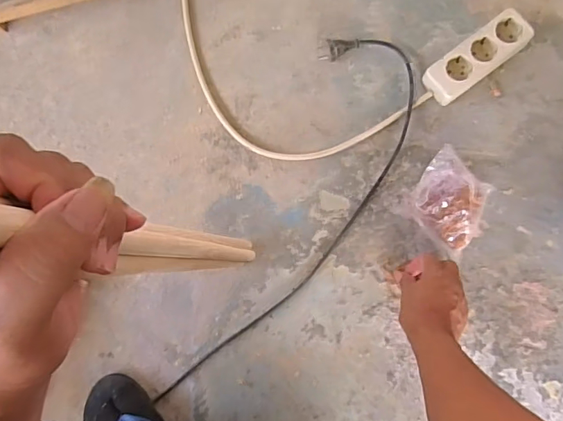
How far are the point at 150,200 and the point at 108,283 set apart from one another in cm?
14.4

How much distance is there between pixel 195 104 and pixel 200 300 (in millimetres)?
307

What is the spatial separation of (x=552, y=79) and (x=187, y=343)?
679 mm

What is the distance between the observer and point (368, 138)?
2.355 ft

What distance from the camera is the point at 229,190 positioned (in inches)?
28.77

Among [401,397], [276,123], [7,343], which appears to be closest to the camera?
[7,343]

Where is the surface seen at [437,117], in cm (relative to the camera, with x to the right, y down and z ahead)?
(23.8, -14.2, 71.7)

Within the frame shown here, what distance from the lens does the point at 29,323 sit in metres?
0.171

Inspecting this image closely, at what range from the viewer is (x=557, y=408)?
64.4cm

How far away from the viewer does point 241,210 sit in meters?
0.725

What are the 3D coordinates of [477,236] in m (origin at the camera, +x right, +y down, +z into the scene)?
(0.287, 0.038, 0.689)

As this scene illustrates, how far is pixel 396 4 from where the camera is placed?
754mm

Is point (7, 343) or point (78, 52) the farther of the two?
point (78, 52)

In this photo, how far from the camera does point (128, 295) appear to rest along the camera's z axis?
2.343 feet

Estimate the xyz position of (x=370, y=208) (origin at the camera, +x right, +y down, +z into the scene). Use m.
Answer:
(0.134, -0.003, 0.709)

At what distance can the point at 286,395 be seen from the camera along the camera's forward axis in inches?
26.99

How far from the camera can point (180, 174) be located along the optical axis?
744mm

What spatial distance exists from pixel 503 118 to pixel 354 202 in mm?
258

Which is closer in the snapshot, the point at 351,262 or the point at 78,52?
the point at 351,262

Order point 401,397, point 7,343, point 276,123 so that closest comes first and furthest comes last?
point 7,343 < point 401,397 < point 276,123

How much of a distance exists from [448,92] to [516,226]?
0.715ft

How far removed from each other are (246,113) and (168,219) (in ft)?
0.679

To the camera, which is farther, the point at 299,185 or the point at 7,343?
the point at 299,185
